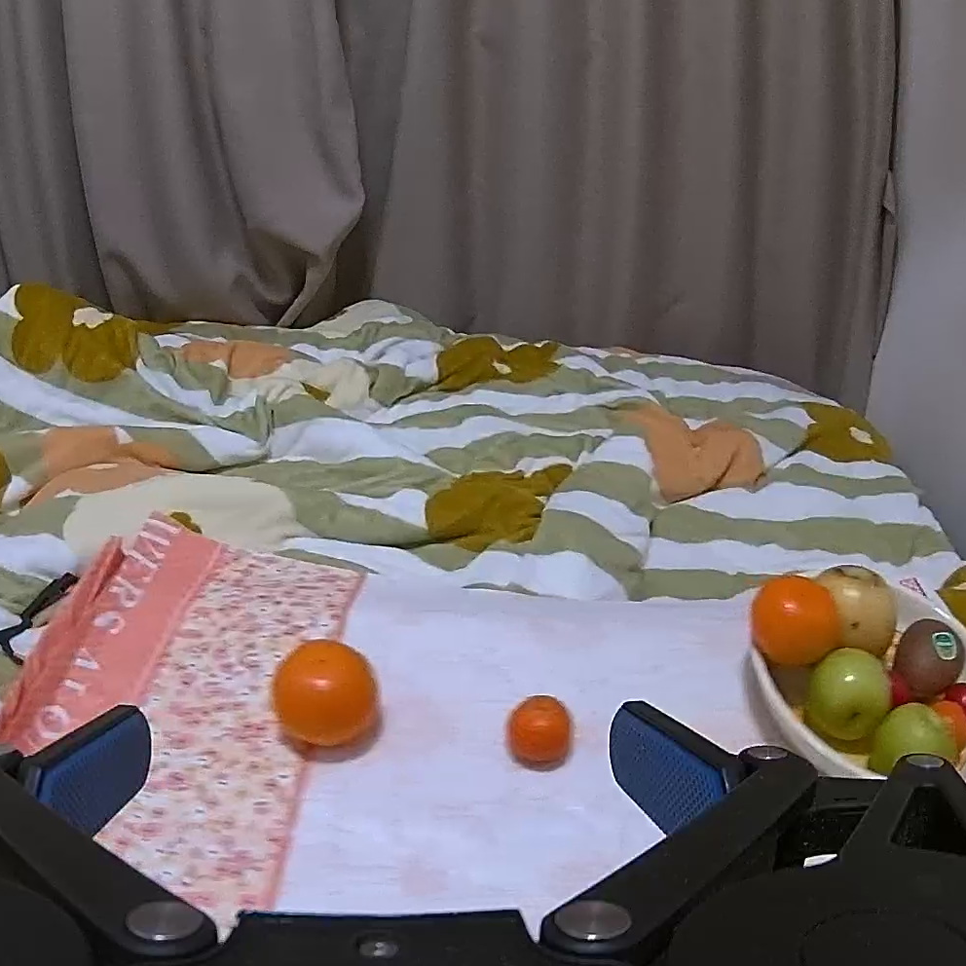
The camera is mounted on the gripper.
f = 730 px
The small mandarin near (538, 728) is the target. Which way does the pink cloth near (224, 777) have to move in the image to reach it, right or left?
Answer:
right
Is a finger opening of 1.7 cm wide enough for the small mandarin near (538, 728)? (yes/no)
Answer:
no
